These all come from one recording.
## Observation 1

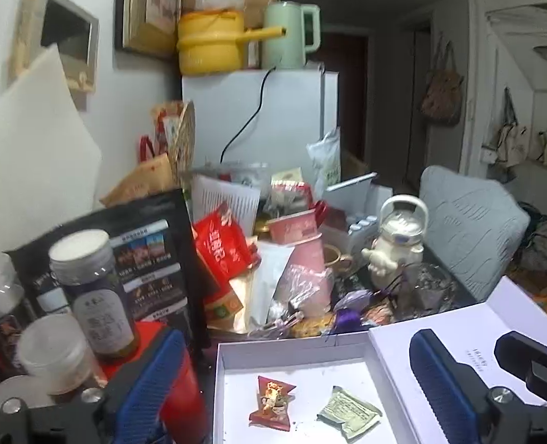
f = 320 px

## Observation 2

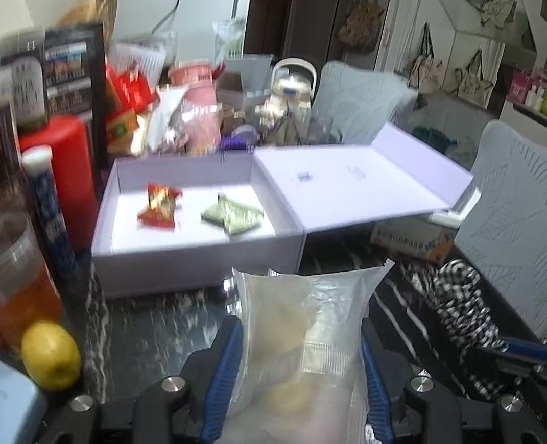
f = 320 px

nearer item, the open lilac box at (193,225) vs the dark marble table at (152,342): dark marble table
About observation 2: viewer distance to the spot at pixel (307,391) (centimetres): 9.7
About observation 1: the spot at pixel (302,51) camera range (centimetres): 94.1
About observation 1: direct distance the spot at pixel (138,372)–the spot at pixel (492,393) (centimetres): 10.2
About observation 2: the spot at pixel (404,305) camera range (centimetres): 33.5
